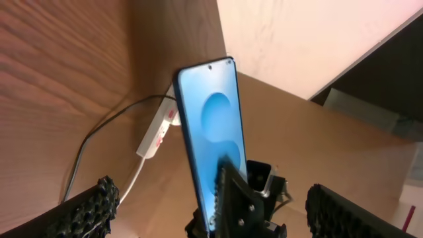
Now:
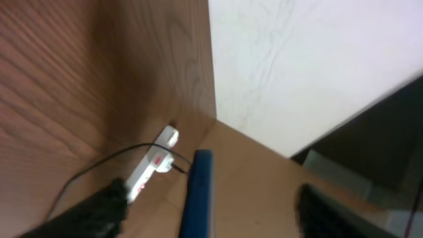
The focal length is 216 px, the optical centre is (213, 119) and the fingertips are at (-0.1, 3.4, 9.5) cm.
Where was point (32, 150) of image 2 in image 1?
[32, 110]
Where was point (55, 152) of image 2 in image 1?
[58, 111]
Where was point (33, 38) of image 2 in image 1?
out of view
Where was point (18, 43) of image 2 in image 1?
out of view
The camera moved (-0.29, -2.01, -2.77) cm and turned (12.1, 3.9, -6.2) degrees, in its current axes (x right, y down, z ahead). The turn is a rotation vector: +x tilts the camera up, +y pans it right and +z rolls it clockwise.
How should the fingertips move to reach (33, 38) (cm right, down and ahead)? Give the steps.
Same point in image 1: out of view, so can't triangulate
Depth by eye ≈ 18.5 cm
Right of the camera ≈ -15.7 cm
Down from the camera ≈ -7.1 cm
From the fingertips = (right, down, depth) − fingertips = (-15.7, -7.1, 18.5) − (-0.1, 3.4, 9.5) = (-15.6, -10.5, 9.0) cm
Would closing now pinch that exact spot? no
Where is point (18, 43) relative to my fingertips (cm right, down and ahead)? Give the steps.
Same point in image 1: out of view, so can't triangulate
Depth by eye ≈ 17.7 cm
Right of the camera ≈ -16.2 cm
Down from the camera ≈ -6.3 cm
From the fingertips = (right, down, depth) − fingertips = (-16.2, -6.3, 17.7) − (-0.1, 3.4, 9.5) = (-16.1, -9.7, 8.2) cm
Would closing now pinch that exact spot? no
